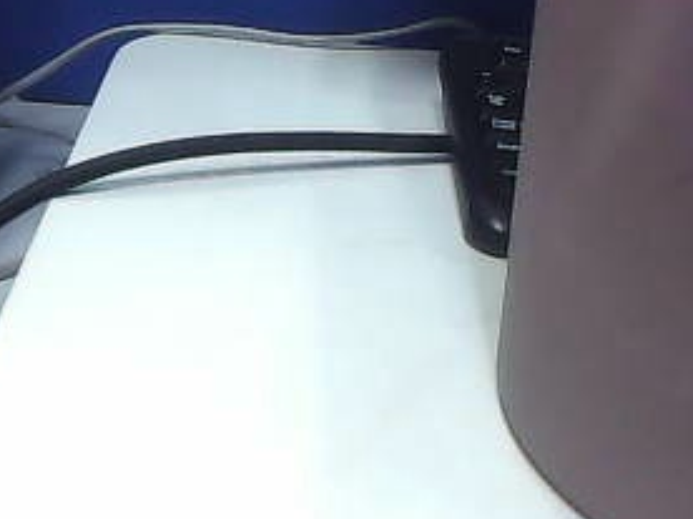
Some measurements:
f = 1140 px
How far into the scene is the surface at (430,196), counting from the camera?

45.0 centimeters

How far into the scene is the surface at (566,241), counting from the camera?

26.4 centimeters

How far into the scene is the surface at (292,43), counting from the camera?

61.6 centimeters

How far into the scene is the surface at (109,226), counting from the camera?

40.2 centimeters

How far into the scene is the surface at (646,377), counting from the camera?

25.3 centimeters

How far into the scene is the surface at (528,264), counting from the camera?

28.7 centimeters

